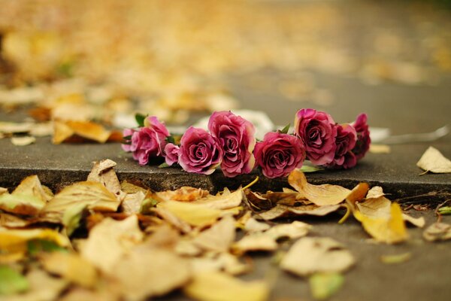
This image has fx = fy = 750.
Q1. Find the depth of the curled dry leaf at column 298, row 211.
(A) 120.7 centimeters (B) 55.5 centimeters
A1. (B)

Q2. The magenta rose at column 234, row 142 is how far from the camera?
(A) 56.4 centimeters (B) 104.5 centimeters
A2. (A)

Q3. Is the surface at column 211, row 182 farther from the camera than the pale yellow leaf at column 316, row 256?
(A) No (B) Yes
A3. (B)

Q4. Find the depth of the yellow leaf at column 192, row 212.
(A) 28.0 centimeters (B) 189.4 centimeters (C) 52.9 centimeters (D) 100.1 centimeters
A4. (C)

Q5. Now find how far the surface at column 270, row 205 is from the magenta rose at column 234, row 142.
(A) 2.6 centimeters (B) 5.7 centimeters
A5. (B)

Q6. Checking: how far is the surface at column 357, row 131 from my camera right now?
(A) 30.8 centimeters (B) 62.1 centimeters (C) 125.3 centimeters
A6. (B)

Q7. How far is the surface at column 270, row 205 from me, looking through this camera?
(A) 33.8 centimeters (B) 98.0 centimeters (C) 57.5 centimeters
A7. (C)

